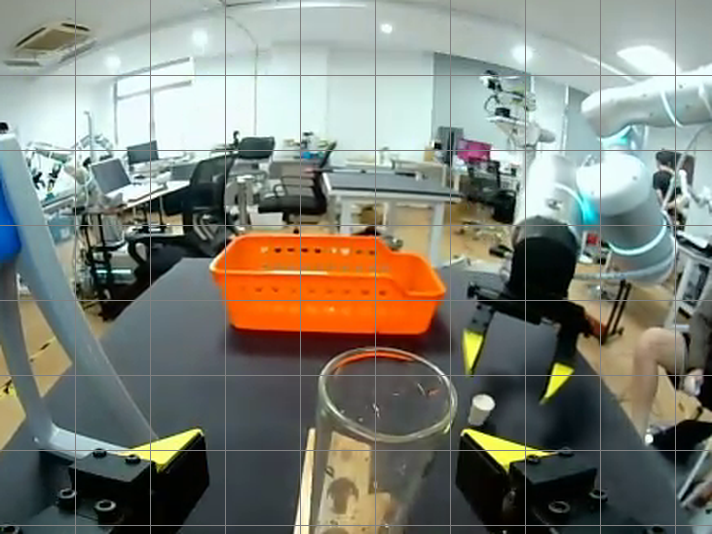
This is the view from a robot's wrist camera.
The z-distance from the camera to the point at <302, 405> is 1.0 ft.
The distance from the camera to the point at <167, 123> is 15.5 ft.
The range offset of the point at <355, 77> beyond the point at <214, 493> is 14.5 ft.
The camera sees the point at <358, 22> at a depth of 11.4 ft.
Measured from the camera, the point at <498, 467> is 0.3 ft away.
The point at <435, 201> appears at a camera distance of 6.0 ft.
